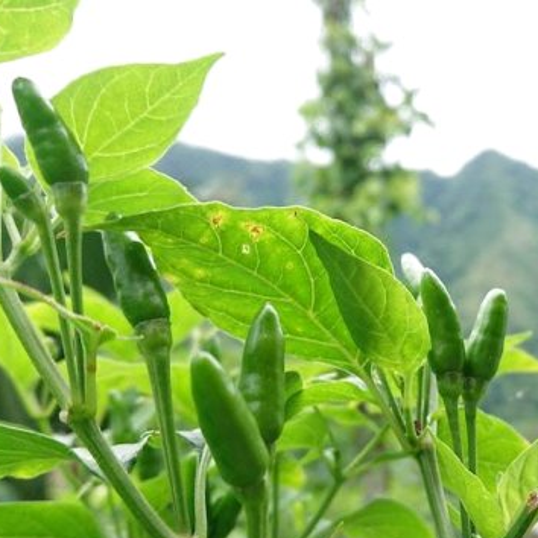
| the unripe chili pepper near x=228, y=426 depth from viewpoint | 9.0 in |
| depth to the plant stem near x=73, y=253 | 9.6 in |
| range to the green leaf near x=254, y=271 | 10.2 in |
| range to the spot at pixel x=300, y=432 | 12.8 in |
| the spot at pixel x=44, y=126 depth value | 9.7 in |
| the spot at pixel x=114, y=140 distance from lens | 10.6 in |
